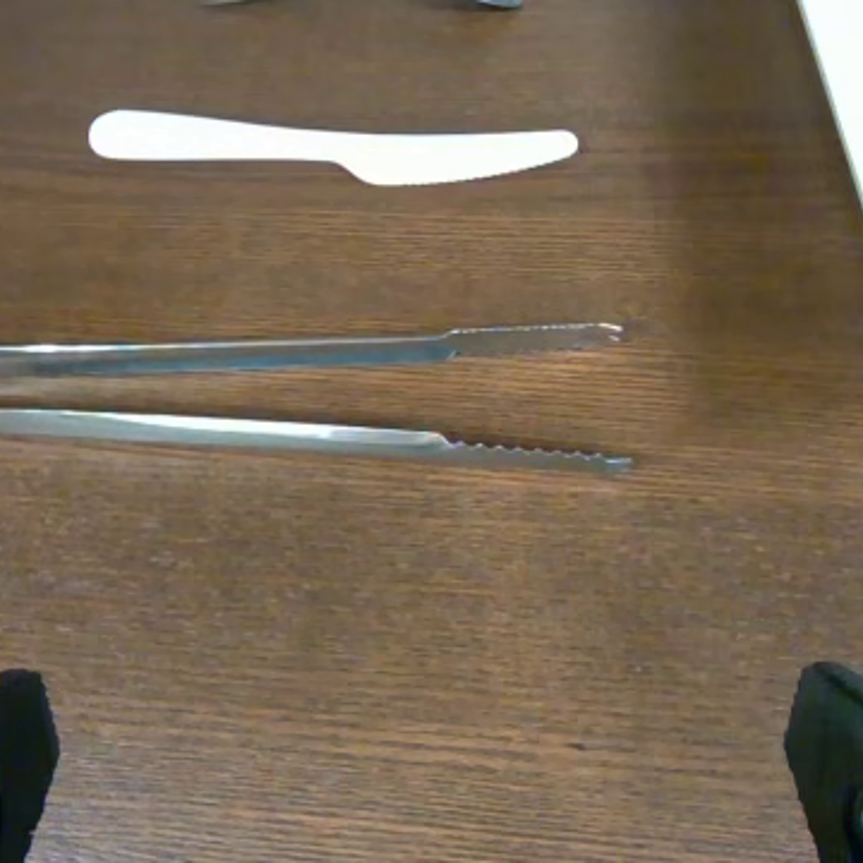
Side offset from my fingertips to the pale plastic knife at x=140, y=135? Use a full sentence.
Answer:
The left-right offset of the pale plastic knife at x=140, y=135 with respect to the end effector is 4.2 in to the left.
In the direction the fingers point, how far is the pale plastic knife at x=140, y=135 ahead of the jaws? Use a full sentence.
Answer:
To be level with the pale plastic knife at x=140, y=135, the gripper must still advance 9.2 in.
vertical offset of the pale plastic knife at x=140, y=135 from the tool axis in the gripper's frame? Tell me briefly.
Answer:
Move the gripper 1.8 in up.
